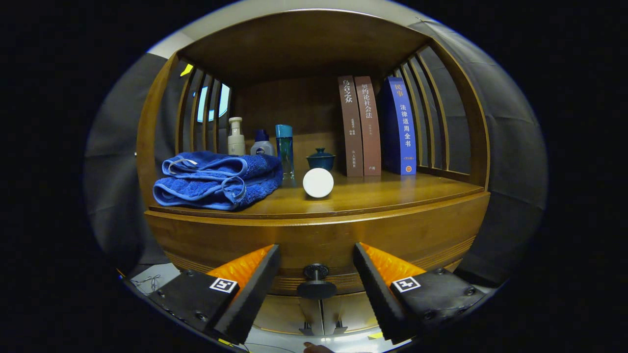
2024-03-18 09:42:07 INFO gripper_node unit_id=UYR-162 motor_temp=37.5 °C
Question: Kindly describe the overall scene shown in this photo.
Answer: A two-fingered gripper faces a wooden cabinet with an open shelf, seen through a wide-angle lens. Folded blue towels and several bottles stand on the left of the shelf, a lidded teal cup and a white round object are near the middle, and three upright books are on the right. A drawer with a dark knob is located beneath the shelf.

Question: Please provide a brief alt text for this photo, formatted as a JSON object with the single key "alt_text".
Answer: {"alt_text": "Wide-angle view of a gripper facing a wooden shelf that holds towels, bottles, a lidded cup, a white ball and books."}

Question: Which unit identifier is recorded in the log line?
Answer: UYR-162

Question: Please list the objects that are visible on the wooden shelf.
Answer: The shelf holds folded blue towels, several bottles, a teal lidded cup, a white round object and three books.

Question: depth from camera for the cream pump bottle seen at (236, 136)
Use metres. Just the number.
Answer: 0.34

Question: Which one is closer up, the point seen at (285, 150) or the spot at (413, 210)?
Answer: spot at (413, 210)

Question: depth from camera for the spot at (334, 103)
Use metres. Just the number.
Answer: 0.44

